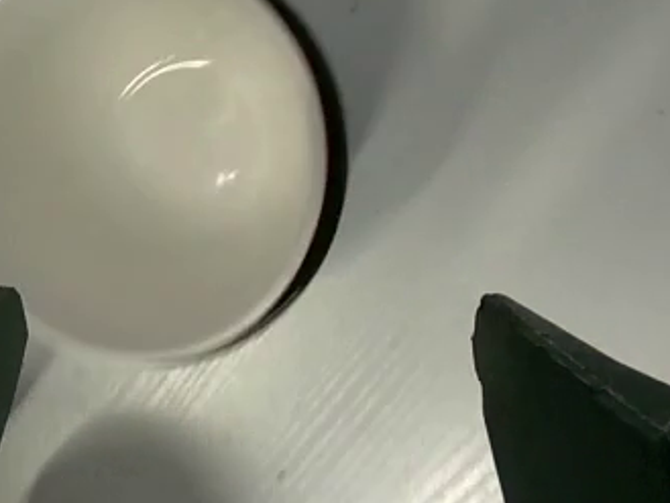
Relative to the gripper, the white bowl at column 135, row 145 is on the left.
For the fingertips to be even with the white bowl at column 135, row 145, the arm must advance 13.5 cm.
